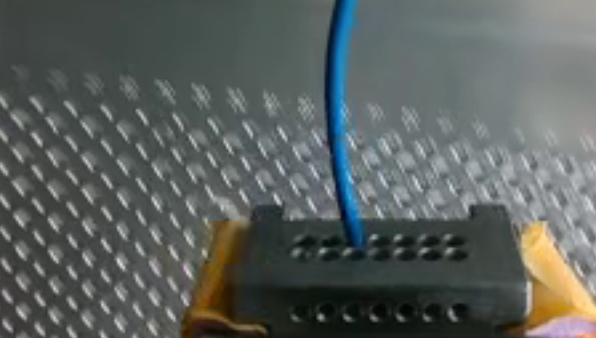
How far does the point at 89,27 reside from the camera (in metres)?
0.452

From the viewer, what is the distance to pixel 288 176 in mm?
466

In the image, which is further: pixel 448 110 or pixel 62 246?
pixel 62 246

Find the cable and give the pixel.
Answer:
(339,62)

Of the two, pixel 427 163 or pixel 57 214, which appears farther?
pixel 57 214

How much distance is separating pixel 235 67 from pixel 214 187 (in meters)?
0.073

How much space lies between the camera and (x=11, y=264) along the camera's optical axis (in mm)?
504

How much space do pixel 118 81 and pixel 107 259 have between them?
0.110 meters

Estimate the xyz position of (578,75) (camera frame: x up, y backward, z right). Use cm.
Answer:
(5.1, -42.9, 15.4)

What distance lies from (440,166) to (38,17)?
23.8cm

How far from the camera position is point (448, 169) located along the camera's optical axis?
1.488 ft

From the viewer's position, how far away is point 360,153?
45.6cm

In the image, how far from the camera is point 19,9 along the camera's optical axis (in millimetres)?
453

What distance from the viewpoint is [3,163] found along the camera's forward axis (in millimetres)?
483

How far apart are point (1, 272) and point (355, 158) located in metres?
0.226

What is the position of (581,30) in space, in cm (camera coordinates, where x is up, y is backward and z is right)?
(7.5, -42.1, 15.3)

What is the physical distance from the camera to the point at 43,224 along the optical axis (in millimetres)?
492
